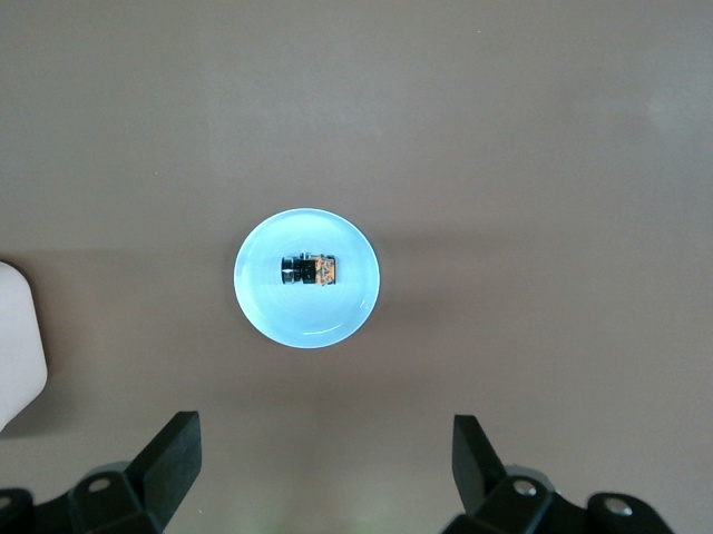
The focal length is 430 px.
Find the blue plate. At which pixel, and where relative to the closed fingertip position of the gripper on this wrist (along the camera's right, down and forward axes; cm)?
(347, 306), offset (-0.6, -0.9, 41.1)

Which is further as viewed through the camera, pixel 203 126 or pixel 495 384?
pixel 495 384

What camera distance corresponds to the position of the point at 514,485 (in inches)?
4.16

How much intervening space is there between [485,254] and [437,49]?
0.26m

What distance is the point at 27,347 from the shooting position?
1.718 feet

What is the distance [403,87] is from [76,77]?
38.5 cm

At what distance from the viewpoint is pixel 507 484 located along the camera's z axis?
0.351 ft

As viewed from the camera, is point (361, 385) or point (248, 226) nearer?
point (248, 226)

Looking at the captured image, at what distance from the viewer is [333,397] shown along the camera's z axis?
24.02 inches

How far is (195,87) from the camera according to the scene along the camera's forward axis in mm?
508

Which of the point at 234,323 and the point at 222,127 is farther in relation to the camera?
the point at 234,323

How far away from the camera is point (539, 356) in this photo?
24.15 inches

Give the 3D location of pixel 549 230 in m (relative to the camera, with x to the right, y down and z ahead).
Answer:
(0.253, -0.050, 0.572)

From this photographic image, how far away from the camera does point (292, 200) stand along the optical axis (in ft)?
1.79

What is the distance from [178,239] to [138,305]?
0.11 meters

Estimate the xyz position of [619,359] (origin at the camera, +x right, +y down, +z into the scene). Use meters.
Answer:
(0.379, 0.133, 0.622)

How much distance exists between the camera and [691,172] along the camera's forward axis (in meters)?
0.56

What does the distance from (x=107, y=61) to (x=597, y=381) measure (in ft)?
2.53
